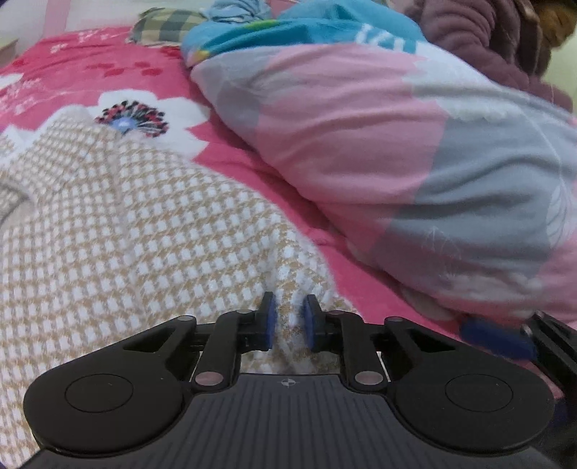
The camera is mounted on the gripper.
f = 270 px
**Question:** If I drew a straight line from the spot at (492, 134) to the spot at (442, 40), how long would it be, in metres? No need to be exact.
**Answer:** I'd say 0.25 m.

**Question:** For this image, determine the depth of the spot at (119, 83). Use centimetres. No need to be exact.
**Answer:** Looks like 35 cm.

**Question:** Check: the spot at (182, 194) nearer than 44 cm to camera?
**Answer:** yes

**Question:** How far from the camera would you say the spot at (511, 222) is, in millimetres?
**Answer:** Maybe 164 mm.

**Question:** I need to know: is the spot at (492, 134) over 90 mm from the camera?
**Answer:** yes

